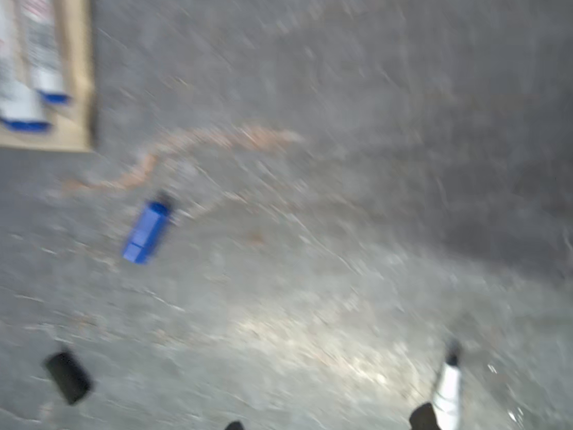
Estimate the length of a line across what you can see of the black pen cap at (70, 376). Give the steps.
Actual size: about 3.6 cm
Edges: (54, 353), (84, 397)
Apparent size = sqrt((84 - 54)^2 + (397 - 353)^2) = 53 px
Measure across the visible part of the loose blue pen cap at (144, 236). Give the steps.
Actual size: about 3.7 cm
Edges: (132, 261), (161, 203)
Apparent size = sqrt((161 - 132)^2 + (261 - 203)^2) = 65 px
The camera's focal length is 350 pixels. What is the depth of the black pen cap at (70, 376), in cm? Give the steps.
Distance = focal length * actual size / apparent size = 350 * 3.6 / 53 = 23.8 cm
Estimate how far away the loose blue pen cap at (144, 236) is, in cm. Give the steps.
Distance = focal length * actual size / apparent size = 350 * 3.7 / 65 = 19.9 cm
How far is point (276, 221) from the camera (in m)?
0.183
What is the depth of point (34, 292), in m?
0.249
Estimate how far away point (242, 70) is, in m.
0.178
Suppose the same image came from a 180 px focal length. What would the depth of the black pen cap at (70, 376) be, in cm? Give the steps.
Distance = focal length * actual size / apparent size = 180 * 3.6 / 53 = 12.2 cm
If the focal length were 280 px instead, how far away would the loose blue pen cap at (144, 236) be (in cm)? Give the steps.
Distance = focal length * actual size / apparent size = 280 * 3.7 / 65 = 15.9 cm
